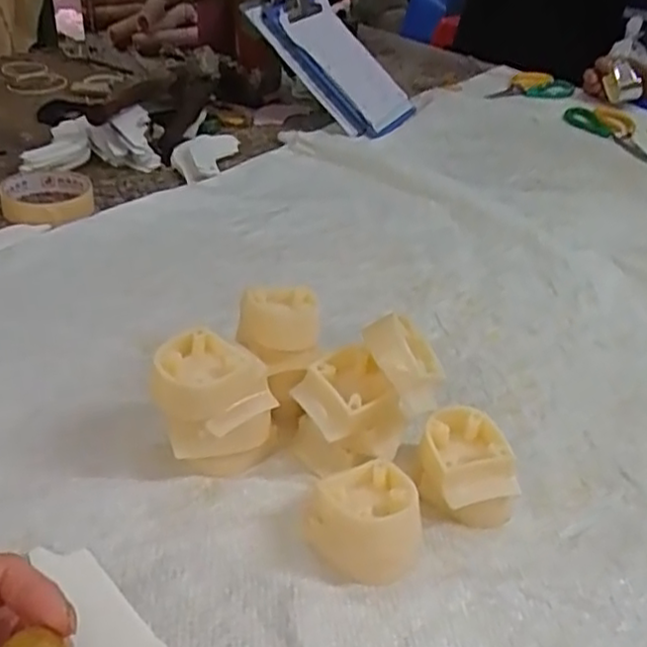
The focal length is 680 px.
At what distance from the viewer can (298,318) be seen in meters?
0.427

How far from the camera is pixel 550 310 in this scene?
23.68 inches

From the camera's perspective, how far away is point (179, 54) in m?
0.996

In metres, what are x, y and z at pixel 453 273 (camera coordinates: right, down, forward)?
(0.124, -0.048, 0.641)

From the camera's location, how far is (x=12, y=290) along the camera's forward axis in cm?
54.1

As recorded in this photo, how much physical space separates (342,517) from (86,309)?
294 mm

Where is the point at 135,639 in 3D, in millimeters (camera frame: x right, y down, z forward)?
(-89, 149, 323)

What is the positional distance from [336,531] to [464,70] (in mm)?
1122

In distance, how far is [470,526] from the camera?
1.311 ft

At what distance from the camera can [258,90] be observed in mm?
1000

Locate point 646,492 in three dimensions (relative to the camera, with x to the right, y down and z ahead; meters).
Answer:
(0.205, 0.107, 0.432)

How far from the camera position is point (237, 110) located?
0.954 m

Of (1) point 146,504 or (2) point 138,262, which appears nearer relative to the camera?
(1) point 146,504

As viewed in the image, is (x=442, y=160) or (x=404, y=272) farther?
(x=442, y=160)

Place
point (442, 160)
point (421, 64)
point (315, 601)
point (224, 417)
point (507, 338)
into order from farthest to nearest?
point (421, 64) → point (442, 160) → point (507, 338) → point (224, 417) → point (315, 601)

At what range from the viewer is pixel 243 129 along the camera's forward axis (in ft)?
3.072

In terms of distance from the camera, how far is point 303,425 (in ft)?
1.451

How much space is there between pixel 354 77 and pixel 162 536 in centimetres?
81.5

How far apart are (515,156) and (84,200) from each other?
577 millimetres

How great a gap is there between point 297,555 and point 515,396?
21.8 cm

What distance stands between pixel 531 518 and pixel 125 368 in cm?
28.8

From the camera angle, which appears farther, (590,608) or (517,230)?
(517,230)

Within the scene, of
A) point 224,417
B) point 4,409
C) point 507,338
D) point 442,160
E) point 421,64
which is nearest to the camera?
point 224,417
